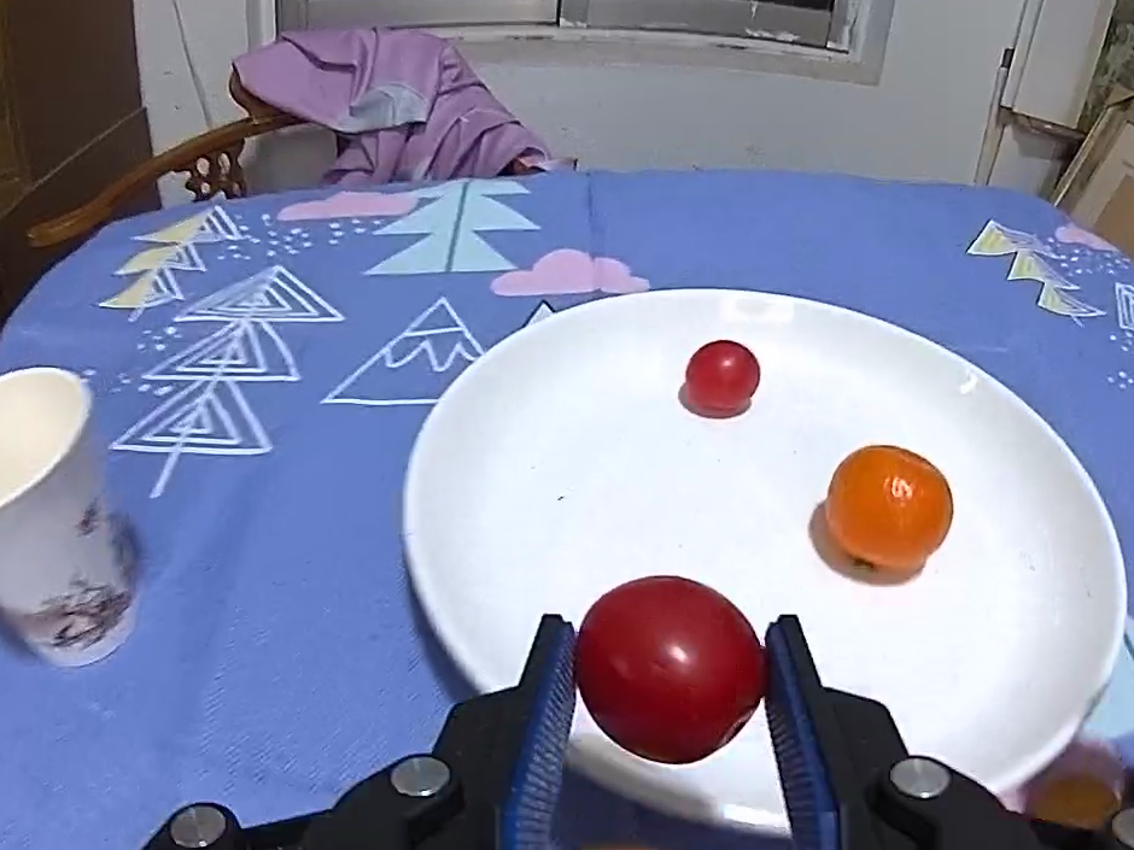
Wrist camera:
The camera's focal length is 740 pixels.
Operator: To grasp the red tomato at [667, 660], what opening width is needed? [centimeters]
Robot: 3 cm or so.
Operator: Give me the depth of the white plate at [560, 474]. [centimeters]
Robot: Roughly 28 cm.
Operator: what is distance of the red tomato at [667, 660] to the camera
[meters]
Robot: It's 0.11 m away.
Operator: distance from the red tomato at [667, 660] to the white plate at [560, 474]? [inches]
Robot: ~7 in
